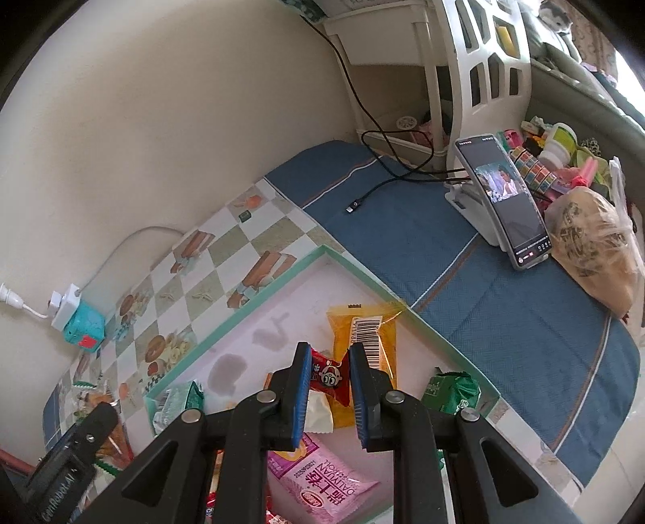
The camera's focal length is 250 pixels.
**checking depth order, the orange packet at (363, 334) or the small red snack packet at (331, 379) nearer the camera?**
The small red snack packet

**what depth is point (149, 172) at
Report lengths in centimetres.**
32.2 cm

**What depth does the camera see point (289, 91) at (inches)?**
14.7 in

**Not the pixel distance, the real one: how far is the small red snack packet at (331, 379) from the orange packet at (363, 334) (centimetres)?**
7.6 cm

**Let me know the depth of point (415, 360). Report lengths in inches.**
8.0 in

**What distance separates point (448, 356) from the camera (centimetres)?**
18.5 cm

